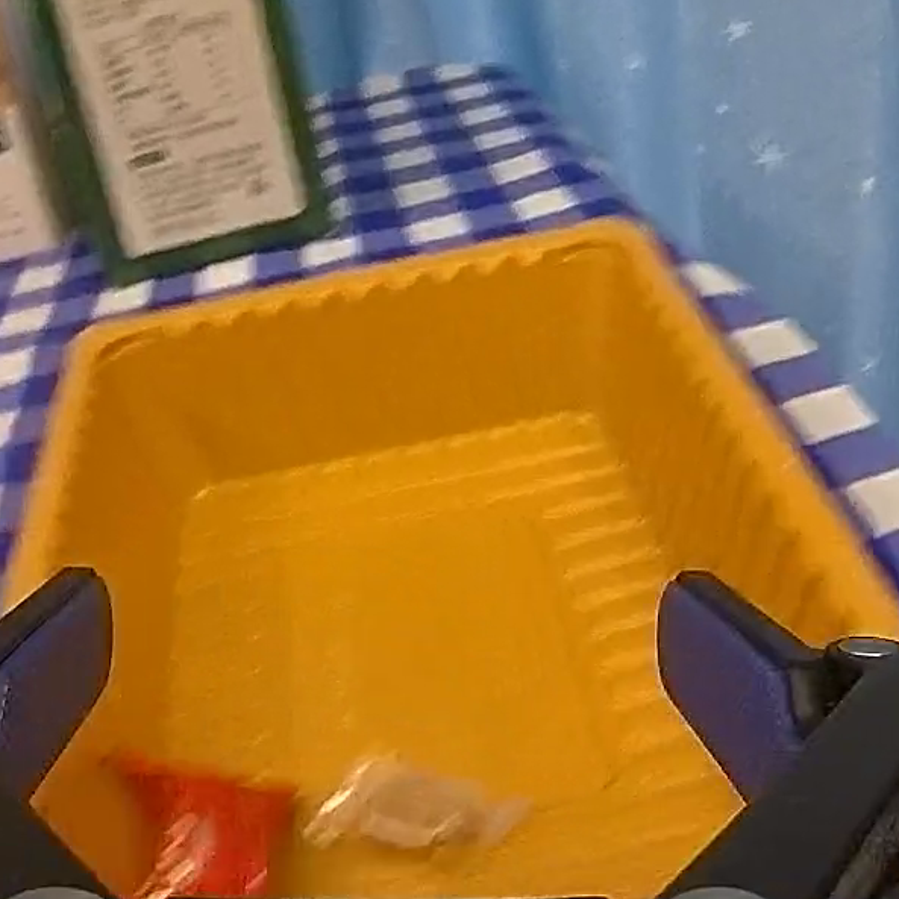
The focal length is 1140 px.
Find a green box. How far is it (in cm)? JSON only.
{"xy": [173, 114], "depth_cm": 55.0}
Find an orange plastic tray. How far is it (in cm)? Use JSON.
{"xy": [375, 511], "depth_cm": 39.1}
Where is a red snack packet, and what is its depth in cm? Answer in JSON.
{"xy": [216, 825], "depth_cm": 24.8}
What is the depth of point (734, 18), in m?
0.824
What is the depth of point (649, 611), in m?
0.329
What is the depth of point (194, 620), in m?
0.358
